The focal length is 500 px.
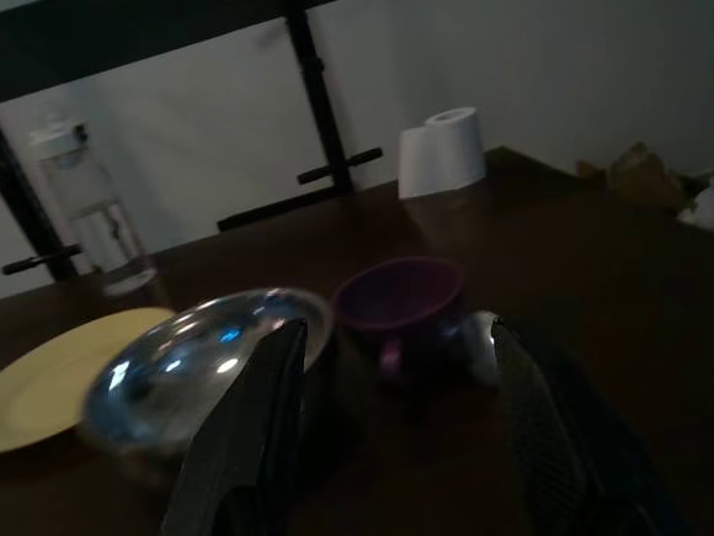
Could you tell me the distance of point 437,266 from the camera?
386mm

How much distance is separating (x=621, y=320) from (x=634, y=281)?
55mm

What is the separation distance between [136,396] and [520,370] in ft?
0.999

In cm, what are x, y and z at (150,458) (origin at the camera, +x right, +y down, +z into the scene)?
(-10.9, 10.1, 26.2)

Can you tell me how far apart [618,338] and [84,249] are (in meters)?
0.624

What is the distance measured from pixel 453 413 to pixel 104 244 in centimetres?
53.0

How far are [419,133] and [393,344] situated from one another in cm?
44.3

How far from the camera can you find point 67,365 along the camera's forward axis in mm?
514

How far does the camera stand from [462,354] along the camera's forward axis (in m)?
0.346

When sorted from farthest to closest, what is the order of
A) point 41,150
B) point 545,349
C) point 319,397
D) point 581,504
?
point 41,150, point 319,397, point 545,349, point 581,504

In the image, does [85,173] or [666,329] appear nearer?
[666,329]

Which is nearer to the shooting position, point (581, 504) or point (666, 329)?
point (581, 504)

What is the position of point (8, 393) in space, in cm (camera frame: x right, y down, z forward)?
(-33.9, 12.2, 47.9)

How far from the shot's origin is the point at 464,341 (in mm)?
346

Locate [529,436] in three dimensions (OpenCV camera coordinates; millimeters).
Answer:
(30, 29, 87)

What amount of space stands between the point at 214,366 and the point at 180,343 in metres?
0.032

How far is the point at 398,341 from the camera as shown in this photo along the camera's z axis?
0.318 metres

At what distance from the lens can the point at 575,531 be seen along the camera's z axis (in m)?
0.071

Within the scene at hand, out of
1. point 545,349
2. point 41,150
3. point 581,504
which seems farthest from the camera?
point 41,150

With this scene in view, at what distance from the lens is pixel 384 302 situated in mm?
397

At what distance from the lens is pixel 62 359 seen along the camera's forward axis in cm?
52.7

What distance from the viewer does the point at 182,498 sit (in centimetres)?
6.5
